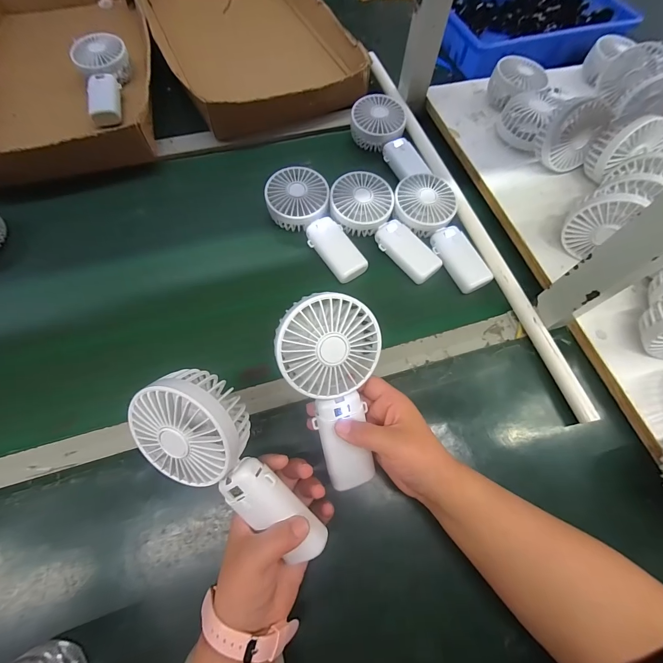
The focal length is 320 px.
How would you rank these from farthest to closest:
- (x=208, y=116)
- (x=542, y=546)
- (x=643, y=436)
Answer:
(x=208, y=116), (x=643, y=436), (x=542, y=546)

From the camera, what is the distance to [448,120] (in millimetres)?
529

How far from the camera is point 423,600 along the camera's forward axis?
0.992 ft

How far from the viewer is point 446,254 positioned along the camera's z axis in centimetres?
43.5

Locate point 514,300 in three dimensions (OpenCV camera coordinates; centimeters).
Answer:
(22.9, -3.9, 40.6)

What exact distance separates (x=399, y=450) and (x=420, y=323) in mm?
223

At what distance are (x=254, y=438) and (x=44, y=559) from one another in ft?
0.68

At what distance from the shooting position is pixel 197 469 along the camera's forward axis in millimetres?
246

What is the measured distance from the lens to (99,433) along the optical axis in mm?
342

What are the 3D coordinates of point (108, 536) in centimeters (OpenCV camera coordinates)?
(-21.1, 19.5, 30.8)

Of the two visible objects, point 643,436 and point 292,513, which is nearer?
point 292,513

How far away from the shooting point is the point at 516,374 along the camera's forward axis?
0.38m

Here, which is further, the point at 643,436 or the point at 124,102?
the point at 124,102

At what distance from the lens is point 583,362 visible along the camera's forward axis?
392 mm

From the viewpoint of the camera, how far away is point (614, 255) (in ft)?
0.95

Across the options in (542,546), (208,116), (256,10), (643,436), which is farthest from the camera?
(256,10)

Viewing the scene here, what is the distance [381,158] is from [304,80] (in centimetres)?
19.2

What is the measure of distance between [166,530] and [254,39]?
32.84 inches

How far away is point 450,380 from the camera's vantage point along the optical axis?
37.6 cm

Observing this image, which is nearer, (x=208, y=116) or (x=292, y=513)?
(x=292, y=513)

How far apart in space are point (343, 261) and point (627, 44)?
618 mm

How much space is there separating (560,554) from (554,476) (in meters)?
0.11

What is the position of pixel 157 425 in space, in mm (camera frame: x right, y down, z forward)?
(-127, 69, 238)
